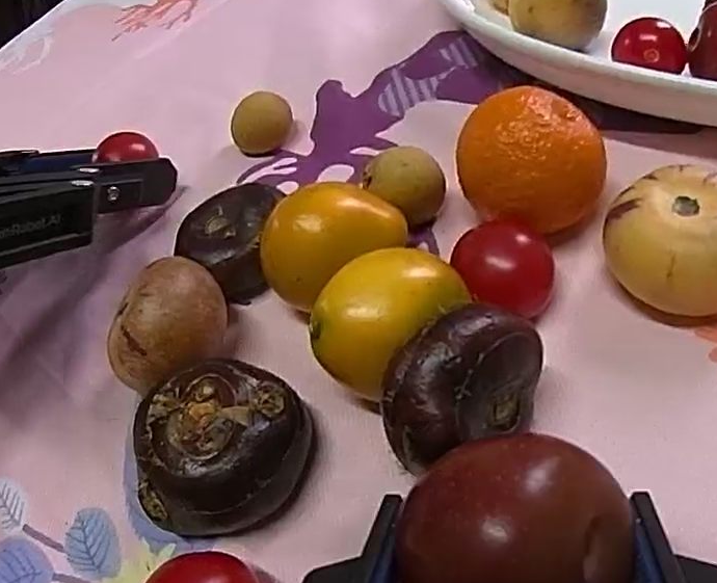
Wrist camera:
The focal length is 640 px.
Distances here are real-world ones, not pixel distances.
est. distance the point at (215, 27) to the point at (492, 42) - 209 mm
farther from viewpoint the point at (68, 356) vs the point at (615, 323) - the point at (68, 356)
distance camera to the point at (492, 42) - 233 mm
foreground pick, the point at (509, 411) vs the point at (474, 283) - the point at (509, 411)
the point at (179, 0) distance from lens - 427 mm
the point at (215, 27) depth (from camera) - 370 mm
